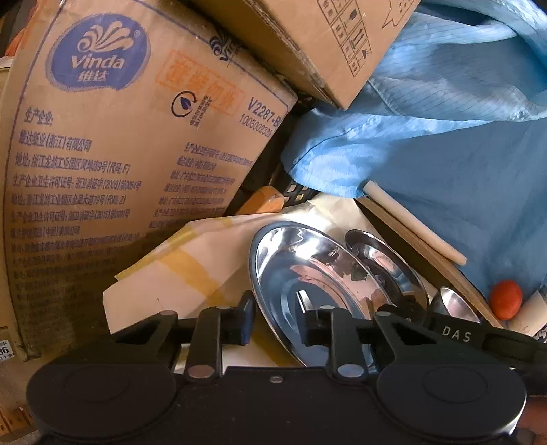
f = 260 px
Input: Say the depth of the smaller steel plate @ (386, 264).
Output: About 351 millimeters
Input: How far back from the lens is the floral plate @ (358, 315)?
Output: I can't find the floral plate in this picture.
